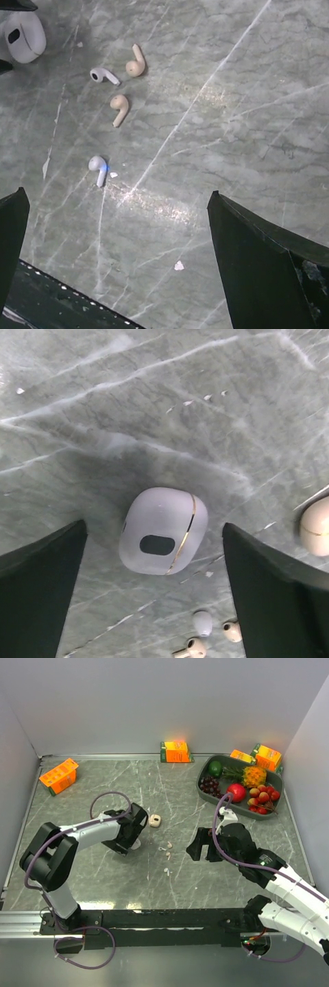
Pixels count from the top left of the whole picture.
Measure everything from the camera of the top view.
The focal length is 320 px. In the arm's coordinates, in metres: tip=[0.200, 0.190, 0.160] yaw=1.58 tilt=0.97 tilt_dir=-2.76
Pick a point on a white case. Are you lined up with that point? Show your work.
White case: at (25, 38)
Where the gripper would land if lowered straight down: (203, 181)
Gap right in the picture ≈ -0.195 m
Gap up in the picture ≈ 0.155 m
Picture right, in the arm's axes = (cos(yaw), sin(yaw)) = (cos(1.58), sin(1.58)) = (-0.009, 1.000)
Picture up, in the arm's axes = (-sin(yaw), cos(yaw)) = (-1.000, -0.009)
Move = gap right × picture right + gap up × picture up = -0.195 × (-0.009, 1.000) + 0.155 × (-1.000, -0.009) = (-0.153, -0.196) m
New position = tip + move = (0.200, 0.190) + (-0.153, -0.196) = (0.047, -0.006) m
Length of the move = √((-0.153)² + (-0.196)²) = 0.249 m
Lined up (within 0.02 m)? 0.249 ≥ 0.02, so no
